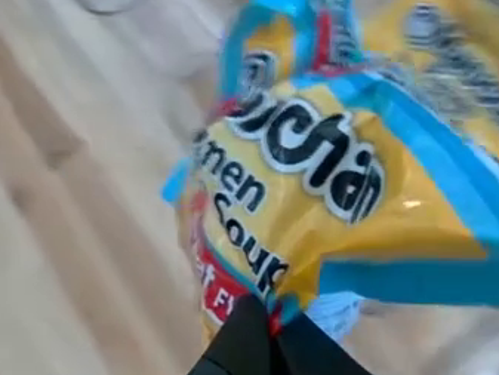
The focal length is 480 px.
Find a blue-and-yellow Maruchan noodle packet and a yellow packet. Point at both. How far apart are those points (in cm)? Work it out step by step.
Blue-and-yellow Maruchan noodle packet: at (344, 197), depth ≈ 8.7 cm
Yellow packet: at (459, 79), depth ≈ 26.2 cm
Gap across the image ≈ 14.1 cm
Depth gap = 26.2 - 8.7 = 17.5 cm
Distance = sqrt(gap across the image^2 + depth gap^2) = sqrt(14.1^2 + 17.5^2) = 22.5 cm
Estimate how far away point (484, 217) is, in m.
0.07
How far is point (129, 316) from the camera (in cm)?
36.7
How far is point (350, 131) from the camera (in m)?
0.09
